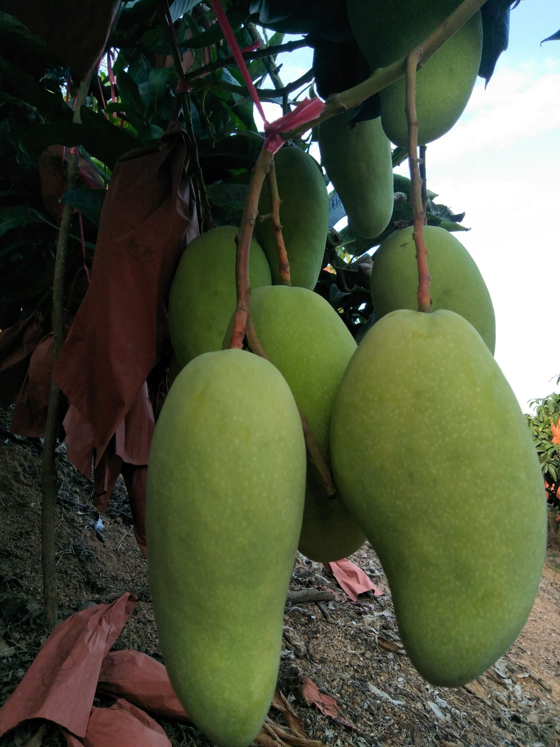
the green mango at (441,489) width (real):
9.2 cm
length of the green mango at (441,489):
17.5 cm
the mango stem at (244,300) width across:
0.6 cm
